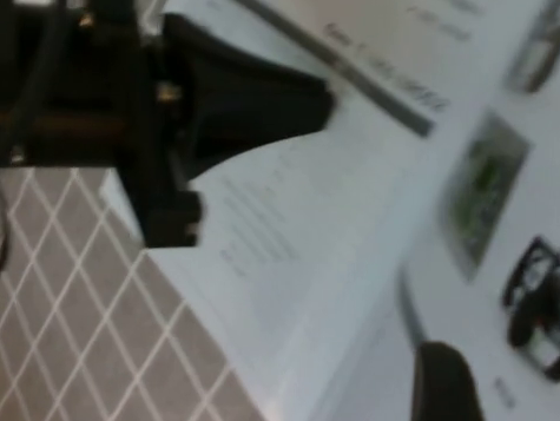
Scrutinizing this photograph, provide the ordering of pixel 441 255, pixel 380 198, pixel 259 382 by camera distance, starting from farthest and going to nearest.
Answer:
pixel 259 382
pixel 380 198
pixel 441 255

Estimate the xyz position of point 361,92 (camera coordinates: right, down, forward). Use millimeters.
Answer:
(34, -50, 299)

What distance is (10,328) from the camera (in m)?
0.528

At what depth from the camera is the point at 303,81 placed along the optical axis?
301 mm

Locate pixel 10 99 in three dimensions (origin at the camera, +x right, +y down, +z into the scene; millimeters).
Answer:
(-90, -37, 243)

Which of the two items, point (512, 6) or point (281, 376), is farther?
point (281, 376)

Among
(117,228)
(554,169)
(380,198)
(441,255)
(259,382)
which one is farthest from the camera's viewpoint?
(117,228)

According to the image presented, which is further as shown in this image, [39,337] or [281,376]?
[39,337]

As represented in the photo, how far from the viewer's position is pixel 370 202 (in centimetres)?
29.5

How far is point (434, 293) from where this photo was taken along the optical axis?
0.832 feet

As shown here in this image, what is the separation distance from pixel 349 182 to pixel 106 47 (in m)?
0.111

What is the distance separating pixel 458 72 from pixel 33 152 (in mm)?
160

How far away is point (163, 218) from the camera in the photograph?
233 millimetres

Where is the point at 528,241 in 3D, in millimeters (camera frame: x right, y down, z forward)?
(79, 10, 225)

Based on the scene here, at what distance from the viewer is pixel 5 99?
0.242m

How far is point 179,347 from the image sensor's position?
390 millimetres

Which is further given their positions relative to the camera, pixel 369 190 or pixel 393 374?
pixel 369 190

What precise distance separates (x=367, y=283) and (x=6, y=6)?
0.171 metres

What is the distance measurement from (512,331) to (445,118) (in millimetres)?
92

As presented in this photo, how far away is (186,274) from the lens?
0.376m

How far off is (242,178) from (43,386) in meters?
0.239

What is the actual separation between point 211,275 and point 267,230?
0.046 metres

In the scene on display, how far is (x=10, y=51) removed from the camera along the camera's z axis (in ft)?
0.787
